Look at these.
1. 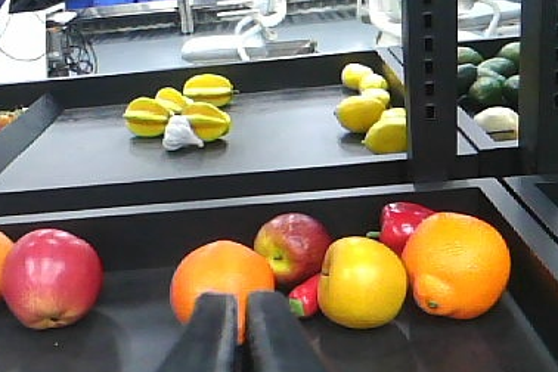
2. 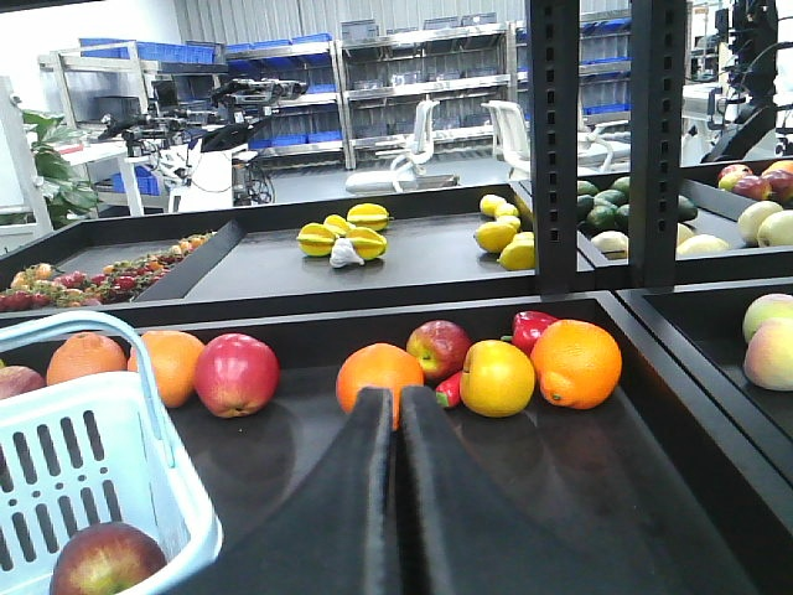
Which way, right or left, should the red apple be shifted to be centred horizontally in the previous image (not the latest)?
Right.

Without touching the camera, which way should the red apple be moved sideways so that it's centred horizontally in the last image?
Right.

